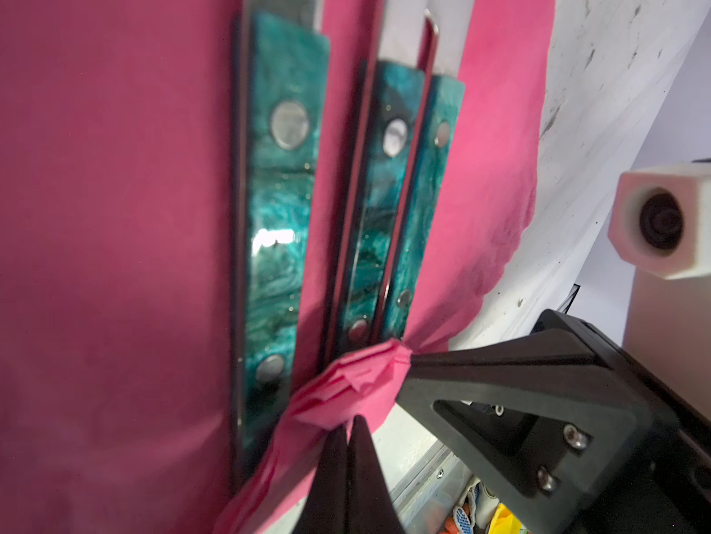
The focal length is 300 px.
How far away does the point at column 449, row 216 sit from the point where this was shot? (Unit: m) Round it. Somewhere near 0.11 m.
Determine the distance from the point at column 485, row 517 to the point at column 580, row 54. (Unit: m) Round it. My estimate is 0.71 m.
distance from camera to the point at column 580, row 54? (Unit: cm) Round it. Its depth is about 14 cm.
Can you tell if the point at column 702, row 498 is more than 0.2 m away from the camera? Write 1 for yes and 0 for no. 0
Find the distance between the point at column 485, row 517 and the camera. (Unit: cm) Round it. The camera is 58 cm from the point at column 485, row 517.
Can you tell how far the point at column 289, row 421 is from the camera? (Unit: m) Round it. It's about 0.07 m away.
